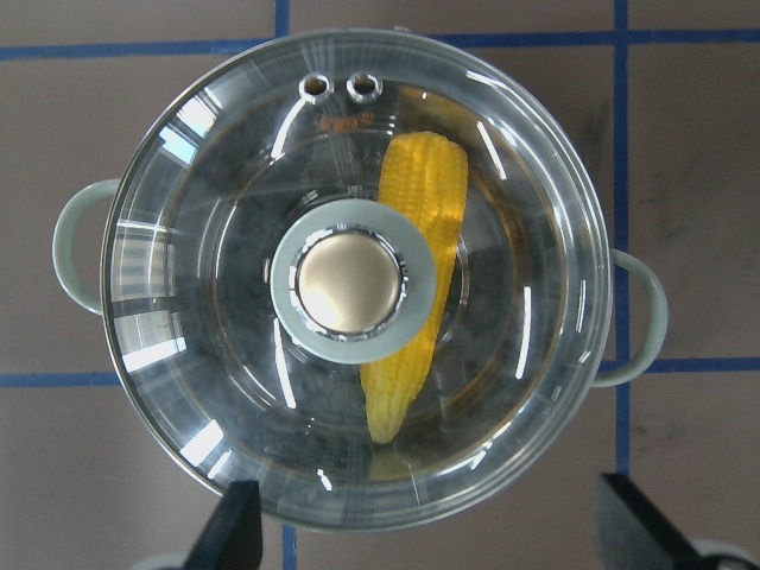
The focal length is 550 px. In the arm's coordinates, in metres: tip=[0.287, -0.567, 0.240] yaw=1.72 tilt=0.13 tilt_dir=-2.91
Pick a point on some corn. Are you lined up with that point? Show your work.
Corn: pixel (423, 177)
Where the gripper would land: (408, 396)
Gap right in the image ≈ 0.010 m
Gap up in the image ≈ 0.121 m
Image right, in the arm's axes = (cos(yaw), sin(yaw)) = (cos(1.72), sin(1.72)) = (-0.149, 0.989)
Image up, in the arm's axes = (-sin(yaw), cos(yaw)) = (-0.989, -0.149)
Move = gap right × image right + gap up × image up = 0.010 × (-0.149, 0.989) + 0.121 × (-0.989, -0.149) = (-0.121, -0.008) m
Goal = tip + move = (0.287, -0.567) + (-0.121, -0.008) = (0.166, -0.575) m
Distance to move = √((-0.121)² + (-0.008)²) = 0.121 m
Lined up (within 0.02 m)? 0.121 ≥ 0.02, so no
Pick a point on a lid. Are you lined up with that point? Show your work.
Lid: pixel (209, 204)
Where the gripper would land: (408, 396)
Gap right in the image ≈ -0.106 m
Gap up in the image ≈ 0.109 m
Image right, in the arm's axes = (cos(yaw), sin(yaw)) = (cos(1.72), sin(1.72)) = (-0.149, 0.989)
Image up, in the arm's axes = (-sin(yaw), cos(yaw)) = (-0.989, -0.149)
Move = gap right × image right + gap up × image up = -0.106 × (-0.149, 0.989) + 0.109 × (-0.989, -0.149) = (-0.092, -0.121) m
Goal = tip + move = (0.287, -0.567) + (-0.092, -0.121) = (0.195, -0.688) m
Distance to move = √((-0.092)² + (-0.121)²) = 0.152 m
Lined up (within 0.02 m)? 0.152 ≥ 0.02, so no
